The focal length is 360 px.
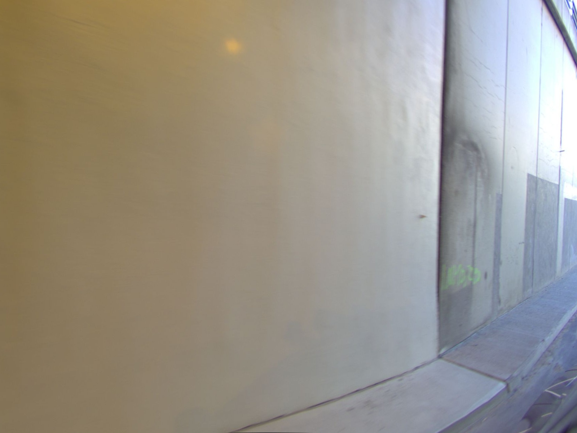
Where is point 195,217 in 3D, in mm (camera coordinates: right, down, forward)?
(-562, 5, 2119)

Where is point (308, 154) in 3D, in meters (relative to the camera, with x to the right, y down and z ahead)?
(0.13, -0.42, 2.55)

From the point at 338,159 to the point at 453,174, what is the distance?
164 cm

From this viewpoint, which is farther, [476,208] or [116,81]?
[476,208]

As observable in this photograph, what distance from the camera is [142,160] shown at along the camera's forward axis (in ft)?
6.46

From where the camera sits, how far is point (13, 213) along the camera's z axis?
5.56 feet

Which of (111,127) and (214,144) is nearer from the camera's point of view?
(111,127)

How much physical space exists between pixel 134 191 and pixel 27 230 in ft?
1.78

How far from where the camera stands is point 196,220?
6.99ft

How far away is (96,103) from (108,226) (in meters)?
0.64

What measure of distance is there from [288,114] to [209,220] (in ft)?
2.90

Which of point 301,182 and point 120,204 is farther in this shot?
point 301,182

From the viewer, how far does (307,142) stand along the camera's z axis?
2557 mm

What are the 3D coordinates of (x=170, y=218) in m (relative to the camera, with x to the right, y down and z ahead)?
(-0.69, 0.01, 2.04)

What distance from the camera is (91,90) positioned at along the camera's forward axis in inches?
71.6

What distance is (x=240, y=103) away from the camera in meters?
2.21

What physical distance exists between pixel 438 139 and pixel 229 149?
2255mm

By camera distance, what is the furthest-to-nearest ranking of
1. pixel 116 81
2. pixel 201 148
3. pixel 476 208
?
pixel 476 208 → pixel 201 148 → pixel 116 81

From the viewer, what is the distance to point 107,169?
1.87m

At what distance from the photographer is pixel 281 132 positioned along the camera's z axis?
2.42m

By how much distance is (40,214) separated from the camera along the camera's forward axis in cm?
174

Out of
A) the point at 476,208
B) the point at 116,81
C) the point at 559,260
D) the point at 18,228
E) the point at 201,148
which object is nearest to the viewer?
the point at 18,228

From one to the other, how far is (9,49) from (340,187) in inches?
83.6
